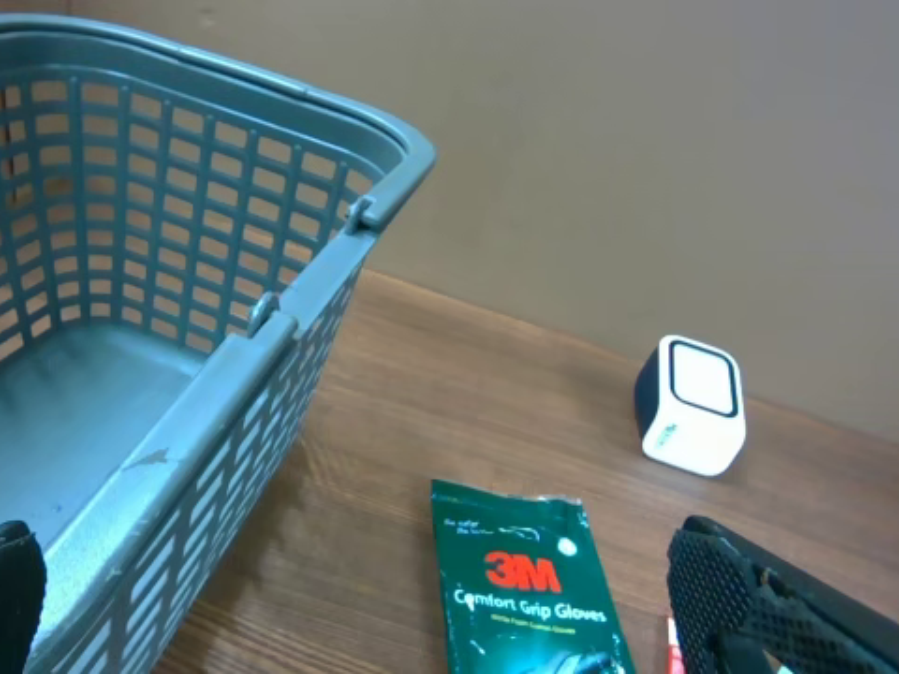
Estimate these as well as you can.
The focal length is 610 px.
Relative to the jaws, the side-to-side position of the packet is 4.8 in to the right.
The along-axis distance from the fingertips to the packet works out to 9.4 in.
